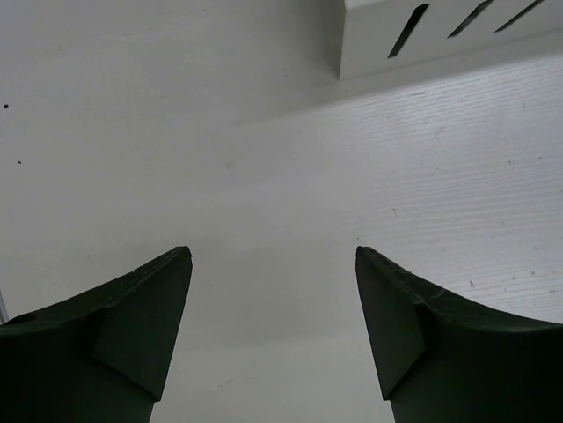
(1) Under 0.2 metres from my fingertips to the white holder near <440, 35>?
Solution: Yes
